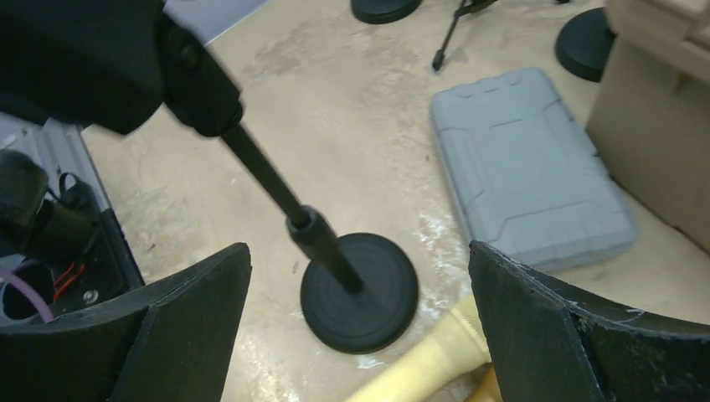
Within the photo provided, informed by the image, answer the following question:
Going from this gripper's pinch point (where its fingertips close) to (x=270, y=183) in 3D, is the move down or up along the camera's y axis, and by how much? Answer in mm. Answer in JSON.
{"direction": "up", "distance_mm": 37}

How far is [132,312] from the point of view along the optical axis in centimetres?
7.5

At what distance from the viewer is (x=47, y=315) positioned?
376mm

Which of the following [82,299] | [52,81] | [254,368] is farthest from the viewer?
[82,299]

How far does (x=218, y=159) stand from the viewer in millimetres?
461

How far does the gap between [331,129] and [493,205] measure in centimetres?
22.5

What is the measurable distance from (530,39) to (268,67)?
1.159ft

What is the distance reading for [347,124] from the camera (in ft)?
1.442

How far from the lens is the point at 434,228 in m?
0.350

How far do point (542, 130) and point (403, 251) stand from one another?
0.163m

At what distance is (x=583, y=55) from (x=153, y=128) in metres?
0.560

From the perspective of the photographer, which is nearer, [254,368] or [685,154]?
[685,154]

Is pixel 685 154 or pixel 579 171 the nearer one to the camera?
pixel 685 154

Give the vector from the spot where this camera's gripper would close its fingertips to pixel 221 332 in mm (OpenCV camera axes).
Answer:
(-43, 14, -33)

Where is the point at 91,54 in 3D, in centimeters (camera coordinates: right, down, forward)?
(-5.9, -3.3, 7.9)

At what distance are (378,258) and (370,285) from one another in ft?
0.085

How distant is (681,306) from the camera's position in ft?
0.896

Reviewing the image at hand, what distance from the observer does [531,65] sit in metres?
0.419

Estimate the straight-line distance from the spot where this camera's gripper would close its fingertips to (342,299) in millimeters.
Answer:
180

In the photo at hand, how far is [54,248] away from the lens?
15.17 inches

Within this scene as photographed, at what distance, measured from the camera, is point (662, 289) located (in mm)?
281

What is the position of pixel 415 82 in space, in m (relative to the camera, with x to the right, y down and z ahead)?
(0.066, -0.152, 0.447)

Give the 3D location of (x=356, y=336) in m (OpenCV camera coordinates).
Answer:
(-0.005, 0.108, 0.300)

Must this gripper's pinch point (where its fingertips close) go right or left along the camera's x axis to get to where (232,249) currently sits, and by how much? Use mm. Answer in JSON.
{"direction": "left", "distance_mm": 44}

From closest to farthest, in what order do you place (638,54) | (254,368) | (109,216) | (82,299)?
(638,54)
(254,368)
(82,299)
(109,216)

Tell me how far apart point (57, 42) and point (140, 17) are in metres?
0.023

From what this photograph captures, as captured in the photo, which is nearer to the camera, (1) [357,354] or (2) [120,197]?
(1) [357,354]
